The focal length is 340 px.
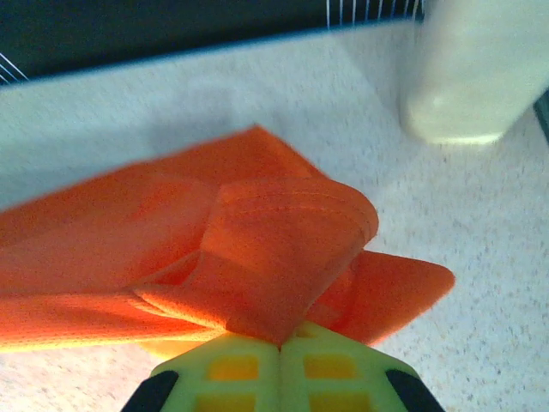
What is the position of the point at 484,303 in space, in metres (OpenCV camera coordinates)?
(0.204, 0.092, 0.325)

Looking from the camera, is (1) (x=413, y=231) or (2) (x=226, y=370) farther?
(1) (x=413, y=231)

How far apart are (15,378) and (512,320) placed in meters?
0.52

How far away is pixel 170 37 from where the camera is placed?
0.50m

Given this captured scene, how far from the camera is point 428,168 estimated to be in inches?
15.12

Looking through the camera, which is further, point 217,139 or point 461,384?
point 217,139

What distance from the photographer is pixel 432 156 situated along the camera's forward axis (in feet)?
1.27

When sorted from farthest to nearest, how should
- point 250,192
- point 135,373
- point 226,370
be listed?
1. point 135,373
2. point 250,192
3. point 226,370

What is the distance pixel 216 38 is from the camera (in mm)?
507

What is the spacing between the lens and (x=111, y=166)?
1.487ft

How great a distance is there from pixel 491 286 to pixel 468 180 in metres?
0.12

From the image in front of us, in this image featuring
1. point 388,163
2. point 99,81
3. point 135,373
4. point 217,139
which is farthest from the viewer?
point 99,81

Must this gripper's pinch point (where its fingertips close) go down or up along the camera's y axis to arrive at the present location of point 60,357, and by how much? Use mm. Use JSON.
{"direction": "down", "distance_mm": 130}

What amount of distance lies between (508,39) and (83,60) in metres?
0.57

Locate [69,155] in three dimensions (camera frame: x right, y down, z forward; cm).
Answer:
(-29.2, -7.6, 47.1)

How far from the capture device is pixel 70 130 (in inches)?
19.22

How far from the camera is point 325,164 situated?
406mm

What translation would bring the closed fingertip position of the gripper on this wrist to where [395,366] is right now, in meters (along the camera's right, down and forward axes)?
(0.021, -0.005, -0.029)

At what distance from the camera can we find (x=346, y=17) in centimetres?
48.3

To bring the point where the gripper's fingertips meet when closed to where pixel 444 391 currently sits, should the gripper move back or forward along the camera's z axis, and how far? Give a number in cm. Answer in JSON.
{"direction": "forward", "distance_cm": 21.1}

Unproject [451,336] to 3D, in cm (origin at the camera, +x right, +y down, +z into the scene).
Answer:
(16.9, 12.2, 31.9)

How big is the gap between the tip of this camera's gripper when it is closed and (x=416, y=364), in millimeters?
282

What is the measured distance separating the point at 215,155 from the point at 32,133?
1.045ft

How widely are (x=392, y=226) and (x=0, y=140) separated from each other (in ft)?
1.89

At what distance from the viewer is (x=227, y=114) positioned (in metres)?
0.46

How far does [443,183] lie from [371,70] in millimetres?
181
